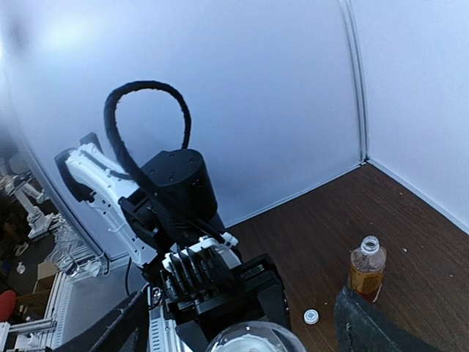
[request] Between the bottle at pixel x=368, y=257 and the small cap at pixel x=311, y=315, which lies closer to the gripper fingers?
[reply] bottle
